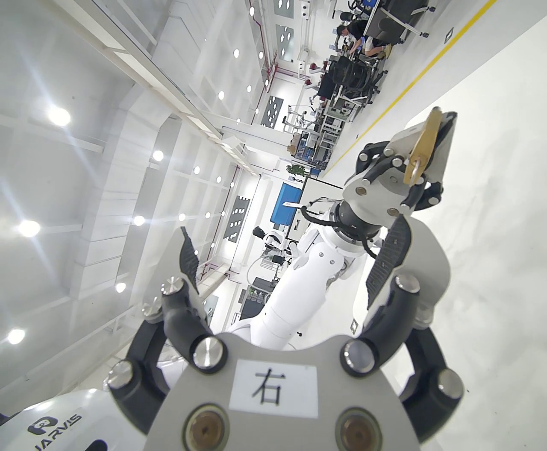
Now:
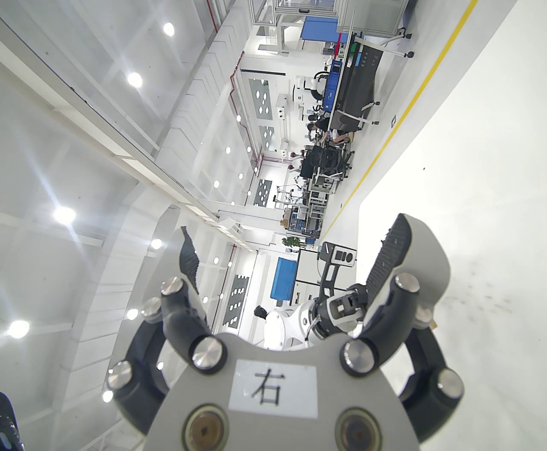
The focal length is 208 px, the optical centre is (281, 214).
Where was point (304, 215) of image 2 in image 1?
[314, 143]
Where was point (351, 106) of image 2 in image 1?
[398, 7]
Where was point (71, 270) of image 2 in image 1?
[71, 176]
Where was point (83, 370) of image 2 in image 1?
[94, 269]
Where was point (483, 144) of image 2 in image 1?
out of view
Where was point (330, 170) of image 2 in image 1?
[353, 91]
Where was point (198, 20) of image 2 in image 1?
out of view
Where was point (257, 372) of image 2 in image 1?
on the gripper
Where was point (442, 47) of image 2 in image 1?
out of view
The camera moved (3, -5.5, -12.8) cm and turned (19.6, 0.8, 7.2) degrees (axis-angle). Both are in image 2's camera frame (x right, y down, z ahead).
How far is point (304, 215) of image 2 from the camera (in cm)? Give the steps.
Same point in image 1: (314, 143)
Lens distortion: small
With the camera's turn undone = (314, 143) rotated by (-19.6, -0.8, -7.2) degrees = (305, 213)
Disparity in y = 213 − 215 = -2 px, too small to triangulate
Depth ≈ 652.7 cm
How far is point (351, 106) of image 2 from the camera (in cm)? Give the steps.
Same point in image 1: (398, 7)
Lens distortion: too large to triangulate
Depth ≈ 356.5 cm
